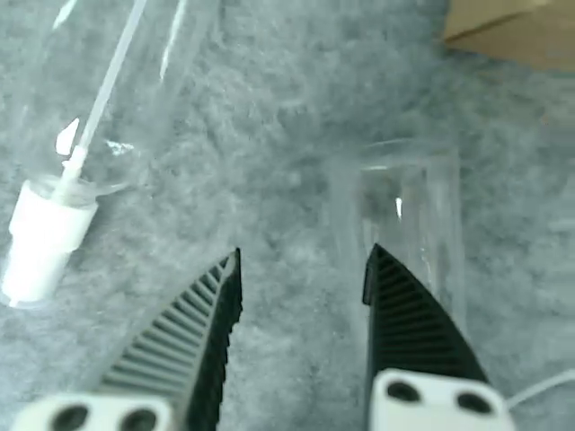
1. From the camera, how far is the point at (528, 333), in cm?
19 centimetres.
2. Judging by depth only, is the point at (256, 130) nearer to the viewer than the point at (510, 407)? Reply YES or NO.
YES.
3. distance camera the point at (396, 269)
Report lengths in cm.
12 centimetres.
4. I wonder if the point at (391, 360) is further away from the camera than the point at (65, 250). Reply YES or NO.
NO.
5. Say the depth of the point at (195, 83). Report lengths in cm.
16 centimetres.
